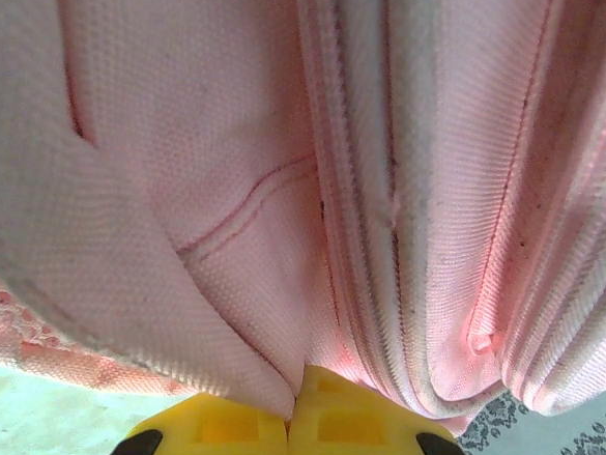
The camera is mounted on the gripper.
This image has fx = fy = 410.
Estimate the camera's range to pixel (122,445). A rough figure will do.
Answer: 2 in
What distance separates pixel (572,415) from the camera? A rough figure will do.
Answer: 25 in
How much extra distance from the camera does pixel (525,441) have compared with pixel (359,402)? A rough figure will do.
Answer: 23 in
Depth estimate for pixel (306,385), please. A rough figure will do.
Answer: 3 in
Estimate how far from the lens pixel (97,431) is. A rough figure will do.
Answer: 10 in
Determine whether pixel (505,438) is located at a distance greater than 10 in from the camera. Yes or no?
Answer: yes
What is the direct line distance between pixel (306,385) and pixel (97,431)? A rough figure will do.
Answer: 10 in
